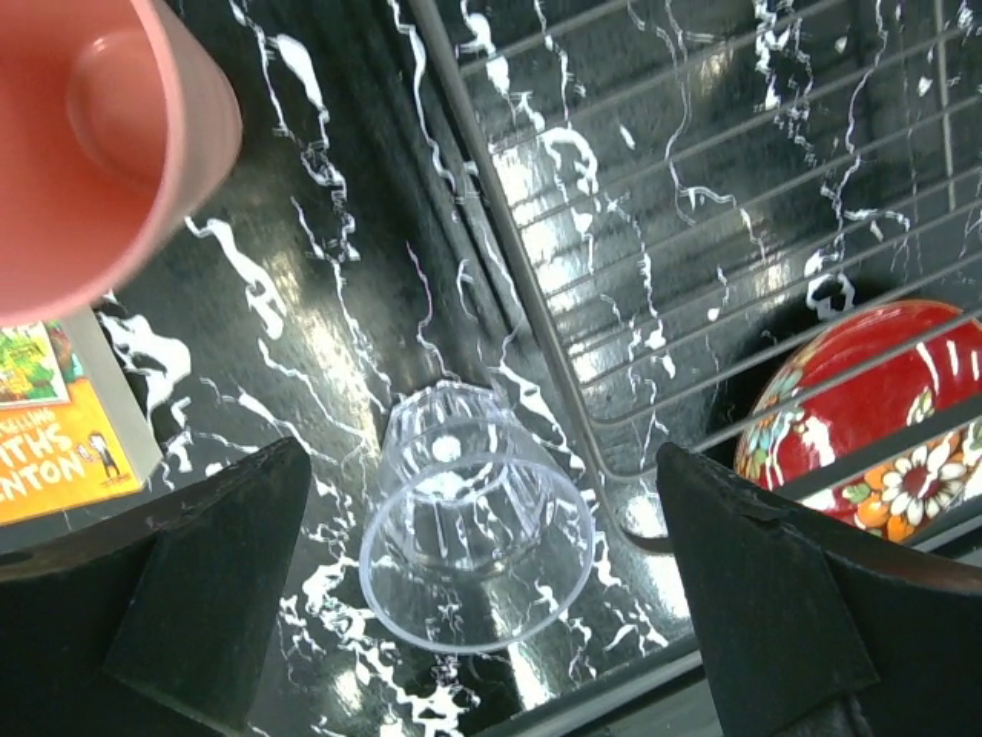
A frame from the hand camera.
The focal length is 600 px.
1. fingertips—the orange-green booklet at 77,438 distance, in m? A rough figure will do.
Something like 0.18 m.
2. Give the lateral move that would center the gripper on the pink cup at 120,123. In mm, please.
That's 135 mm left.
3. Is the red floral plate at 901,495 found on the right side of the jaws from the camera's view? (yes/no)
yes
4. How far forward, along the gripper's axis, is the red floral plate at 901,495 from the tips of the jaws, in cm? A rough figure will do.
Looks like 9 cm.
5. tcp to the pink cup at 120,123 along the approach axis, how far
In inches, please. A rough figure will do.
Still 5 in.
